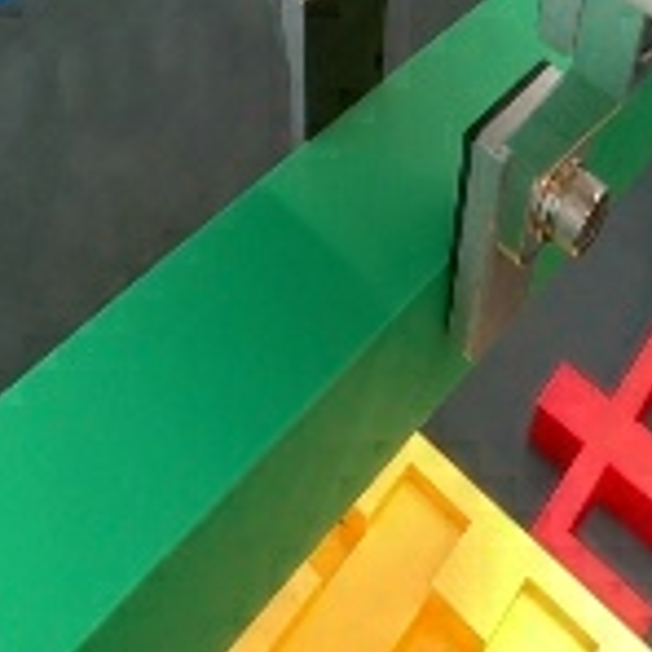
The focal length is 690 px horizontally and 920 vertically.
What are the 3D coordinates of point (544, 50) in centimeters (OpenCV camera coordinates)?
(5.6, -5.3, 17.5)

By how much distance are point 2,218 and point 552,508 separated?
12.57 inches

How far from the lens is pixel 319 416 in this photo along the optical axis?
125 mm

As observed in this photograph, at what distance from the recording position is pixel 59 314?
15.56 inches

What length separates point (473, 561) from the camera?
32.4cm

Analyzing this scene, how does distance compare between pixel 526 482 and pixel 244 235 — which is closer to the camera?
pixel 244 235

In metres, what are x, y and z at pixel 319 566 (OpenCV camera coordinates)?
(-0.003, 0.092, 0.350)

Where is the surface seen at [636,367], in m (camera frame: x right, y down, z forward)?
(0.186, 0.019, 0.404)

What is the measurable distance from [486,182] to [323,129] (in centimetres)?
5.0

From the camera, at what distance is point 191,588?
0.387ft

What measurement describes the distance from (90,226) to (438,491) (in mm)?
227

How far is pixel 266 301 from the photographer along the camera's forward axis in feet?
0.438

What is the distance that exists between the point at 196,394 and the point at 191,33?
35.4cm

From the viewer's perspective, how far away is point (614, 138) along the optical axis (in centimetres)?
17.9

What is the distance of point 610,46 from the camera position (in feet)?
0.375

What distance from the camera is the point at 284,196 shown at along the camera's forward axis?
148mm

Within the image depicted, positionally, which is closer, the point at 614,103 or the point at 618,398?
the point at 614,103

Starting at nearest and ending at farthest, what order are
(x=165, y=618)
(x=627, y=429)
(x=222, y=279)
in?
(x=165, y=618) → (x=222, y=279) → (x=627, y=429)

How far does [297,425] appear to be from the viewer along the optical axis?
0.122 metres

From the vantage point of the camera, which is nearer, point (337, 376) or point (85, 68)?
point (337, 376)

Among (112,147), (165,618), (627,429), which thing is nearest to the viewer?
(165,618)
